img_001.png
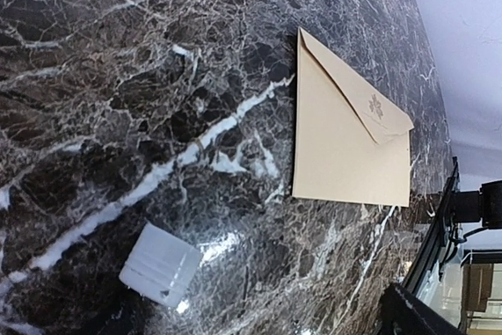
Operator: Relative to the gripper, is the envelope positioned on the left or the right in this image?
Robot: right
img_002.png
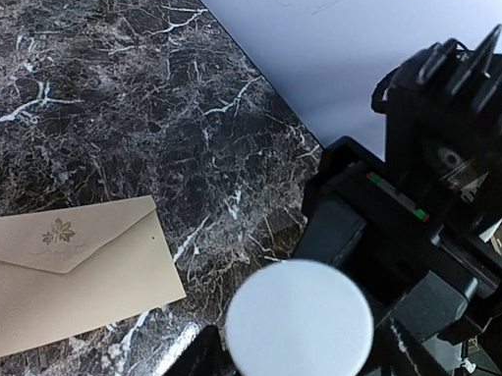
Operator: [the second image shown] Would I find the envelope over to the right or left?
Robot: left
